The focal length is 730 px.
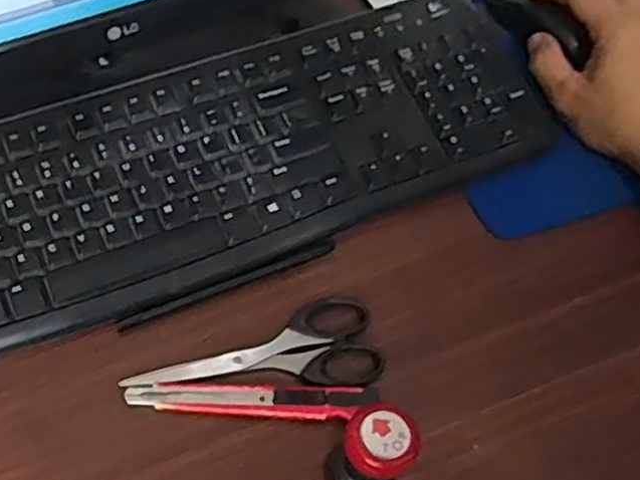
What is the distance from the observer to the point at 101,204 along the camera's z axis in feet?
1.480

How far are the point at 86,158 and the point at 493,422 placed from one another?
298 mm

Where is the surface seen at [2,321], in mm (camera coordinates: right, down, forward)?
(-187, 47, 407)

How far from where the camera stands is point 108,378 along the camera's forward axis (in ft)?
1.351

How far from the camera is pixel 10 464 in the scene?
1.248 ft

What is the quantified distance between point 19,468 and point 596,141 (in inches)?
17.27

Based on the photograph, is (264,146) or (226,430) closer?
(226,430)

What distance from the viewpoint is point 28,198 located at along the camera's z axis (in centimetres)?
44.3

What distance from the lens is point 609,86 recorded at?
0.539 m

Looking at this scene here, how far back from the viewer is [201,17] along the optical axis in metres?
0.543

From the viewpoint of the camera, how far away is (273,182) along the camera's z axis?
480 millimetres

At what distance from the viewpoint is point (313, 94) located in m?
0.518

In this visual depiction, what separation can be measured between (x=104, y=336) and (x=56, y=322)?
0.030 m

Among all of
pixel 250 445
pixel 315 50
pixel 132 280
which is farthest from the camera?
pixel 315 50

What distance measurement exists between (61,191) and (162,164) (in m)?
0.067

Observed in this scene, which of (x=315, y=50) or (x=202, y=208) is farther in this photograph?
(x=315, y=50)

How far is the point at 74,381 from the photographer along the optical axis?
1.334 ft

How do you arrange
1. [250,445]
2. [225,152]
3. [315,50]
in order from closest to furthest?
[250,445] < [225,152] < [315,50]

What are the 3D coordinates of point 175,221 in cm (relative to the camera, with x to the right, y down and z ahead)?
(-9.1, -1.1, 45.5)

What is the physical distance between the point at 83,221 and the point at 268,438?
176 mm

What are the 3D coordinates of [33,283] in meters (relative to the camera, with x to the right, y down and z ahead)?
(-0.172, 0.026, 0.420)

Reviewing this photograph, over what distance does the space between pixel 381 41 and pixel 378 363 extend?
239 mm

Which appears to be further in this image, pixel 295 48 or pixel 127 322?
pixel 295 48
